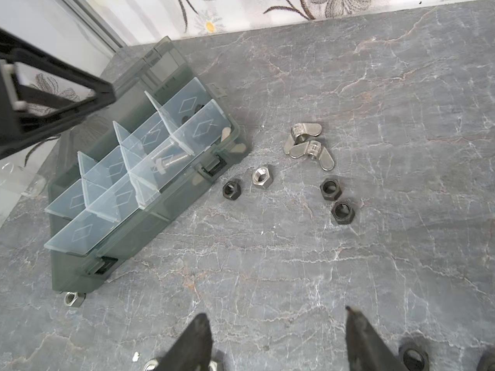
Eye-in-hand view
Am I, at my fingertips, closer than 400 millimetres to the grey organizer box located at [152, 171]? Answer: Yes.
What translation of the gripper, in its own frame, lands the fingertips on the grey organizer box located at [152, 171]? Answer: Left 168 millimetres, then down 67 millimetres, then forward 269 millimetres.
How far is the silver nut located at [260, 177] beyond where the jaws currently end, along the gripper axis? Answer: Approx. 239 millimetres.
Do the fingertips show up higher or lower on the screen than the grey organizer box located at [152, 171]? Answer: Lower.
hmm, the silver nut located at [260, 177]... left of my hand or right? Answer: Left.
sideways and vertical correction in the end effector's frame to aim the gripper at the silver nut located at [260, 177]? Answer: Left 16 millimetres, then down 62 millimetres.
